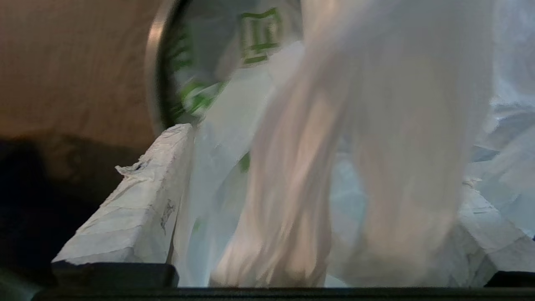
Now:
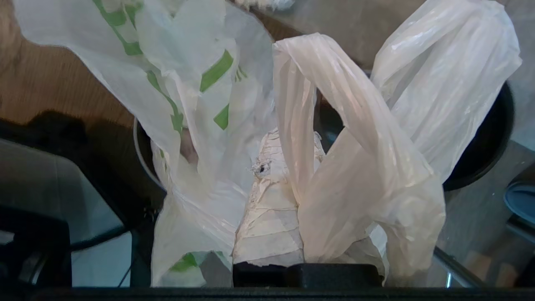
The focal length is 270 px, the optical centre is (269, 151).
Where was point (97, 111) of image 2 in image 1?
[44, 121]
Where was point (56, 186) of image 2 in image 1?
out of view
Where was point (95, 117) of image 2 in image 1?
[43, 130]
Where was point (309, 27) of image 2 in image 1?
out of view
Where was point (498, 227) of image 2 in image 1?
out of view
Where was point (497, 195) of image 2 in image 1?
out of view
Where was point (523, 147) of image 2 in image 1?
out of view
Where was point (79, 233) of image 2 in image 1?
out of view
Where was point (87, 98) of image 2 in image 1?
[24, 105]
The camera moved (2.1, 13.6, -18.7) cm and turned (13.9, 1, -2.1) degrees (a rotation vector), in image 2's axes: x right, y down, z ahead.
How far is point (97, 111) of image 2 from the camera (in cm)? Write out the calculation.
Same point in image 1: (44, 121)
Lens distortion: small
Corrected for the turn = (44, 121) rotated by (-13.9, -1, 2.1) degrees = (36, 178)
Parallax in y = 178 - 111 = 67 px
Pixels from centre = 178 - 151 = 27 px
Depth = (focal length * move down - pixels from centre * move ahead) / parallax = (270 * 13.6 - 27 * (-18.7)) / 67 = (3672 - (-504.9)) / 67 = 4176.9 / 67 = 62.3 cm
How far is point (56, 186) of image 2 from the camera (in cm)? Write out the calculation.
Same point in image 1: out of view, so can't triangulate
Depth by eye: about 40.0 cm
